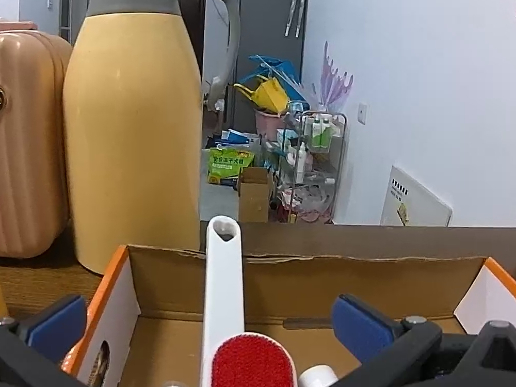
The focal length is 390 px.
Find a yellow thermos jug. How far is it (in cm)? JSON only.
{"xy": [133, 78], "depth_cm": 31.4}
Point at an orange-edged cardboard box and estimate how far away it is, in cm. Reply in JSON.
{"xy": [139, 344], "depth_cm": 28.8}
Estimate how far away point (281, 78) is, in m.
2.340
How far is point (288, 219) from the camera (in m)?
2.120
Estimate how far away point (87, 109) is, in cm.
32.0
